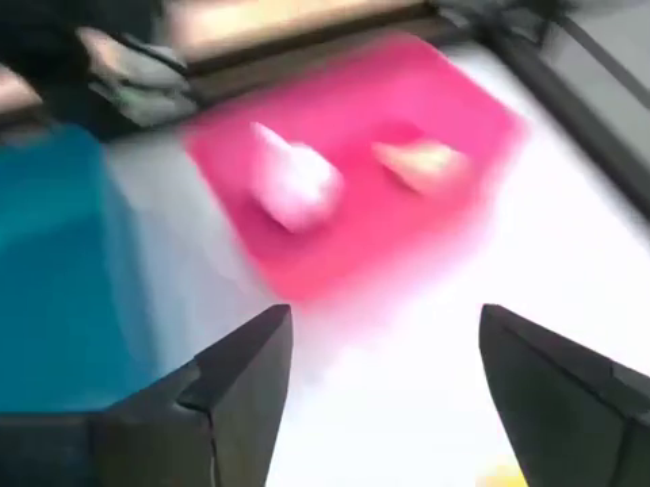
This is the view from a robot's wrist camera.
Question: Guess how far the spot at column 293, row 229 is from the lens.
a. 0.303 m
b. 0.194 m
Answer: a. 0.303 m

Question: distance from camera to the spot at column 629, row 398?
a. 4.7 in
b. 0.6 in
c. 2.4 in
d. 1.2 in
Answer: c. 2.4 in

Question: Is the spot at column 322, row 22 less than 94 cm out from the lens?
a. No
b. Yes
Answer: b. Yes

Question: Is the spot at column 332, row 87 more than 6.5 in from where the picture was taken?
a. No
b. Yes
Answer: b. Yes

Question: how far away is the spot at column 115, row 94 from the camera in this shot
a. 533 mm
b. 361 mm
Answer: b. 361 mm

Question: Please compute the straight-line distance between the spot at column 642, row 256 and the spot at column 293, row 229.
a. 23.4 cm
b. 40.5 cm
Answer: a. 23.4 cm

